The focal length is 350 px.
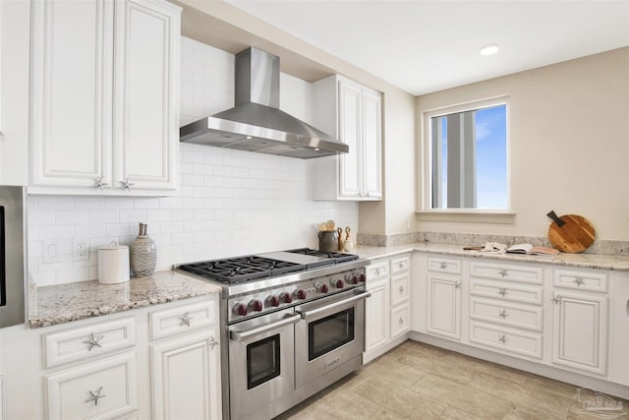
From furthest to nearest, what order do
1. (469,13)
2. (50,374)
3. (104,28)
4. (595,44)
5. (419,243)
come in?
(419,243) → (595,44) → (469,13) → (104,28) → (50,374)

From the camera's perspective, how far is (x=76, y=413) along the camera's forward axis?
1.51 m

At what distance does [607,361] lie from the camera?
2.61 m

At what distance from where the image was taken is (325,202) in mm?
3639

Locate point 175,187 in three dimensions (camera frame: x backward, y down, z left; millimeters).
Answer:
(-2119, -136, 835)

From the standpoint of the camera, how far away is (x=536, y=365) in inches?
117

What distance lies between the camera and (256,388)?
2.14 m

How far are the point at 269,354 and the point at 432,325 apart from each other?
196cm

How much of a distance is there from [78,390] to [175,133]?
1382mm

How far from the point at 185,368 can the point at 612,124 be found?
380 cm

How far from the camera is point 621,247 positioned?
9.80ft

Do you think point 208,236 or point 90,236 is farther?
point 208,236

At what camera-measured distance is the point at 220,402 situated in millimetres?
2000

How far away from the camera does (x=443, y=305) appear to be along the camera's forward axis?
3.44 meters

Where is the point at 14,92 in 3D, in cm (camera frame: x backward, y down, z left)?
(-152, -51, 130)

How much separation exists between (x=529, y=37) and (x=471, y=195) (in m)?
1.68

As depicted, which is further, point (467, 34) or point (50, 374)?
point (467, 34)

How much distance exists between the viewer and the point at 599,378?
2.66m

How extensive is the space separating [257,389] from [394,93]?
3.22 m

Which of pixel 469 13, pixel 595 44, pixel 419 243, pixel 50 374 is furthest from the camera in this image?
pixel 419 243

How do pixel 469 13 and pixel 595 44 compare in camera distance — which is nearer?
pixel 469 13

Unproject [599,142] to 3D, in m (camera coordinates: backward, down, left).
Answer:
(-3.11, -0.60, -2.51)

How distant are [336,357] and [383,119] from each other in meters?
2.43
